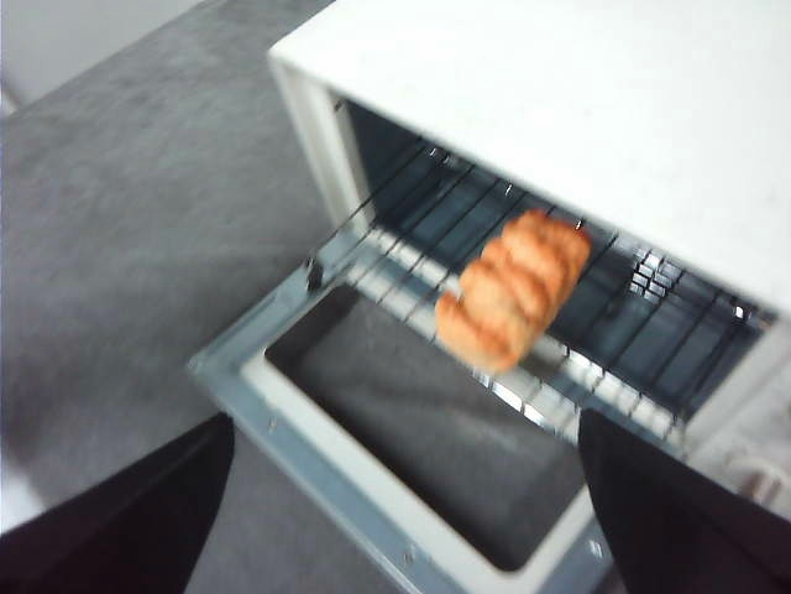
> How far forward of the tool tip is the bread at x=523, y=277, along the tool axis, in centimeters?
~18.8 cm
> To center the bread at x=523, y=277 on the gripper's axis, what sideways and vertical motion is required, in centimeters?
right: 6.5 cm, down: 3.1 cm
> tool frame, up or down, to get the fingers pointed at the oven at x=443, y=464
down
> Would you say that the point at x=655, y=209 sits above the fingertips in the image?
yes
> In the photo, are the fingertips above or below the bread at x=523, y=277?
below
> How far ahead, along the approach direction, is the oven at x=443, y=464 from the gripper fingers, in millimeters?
~211 mm
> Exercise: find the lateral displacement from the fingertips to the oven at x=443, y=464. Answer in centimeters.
right: 2.5 cm
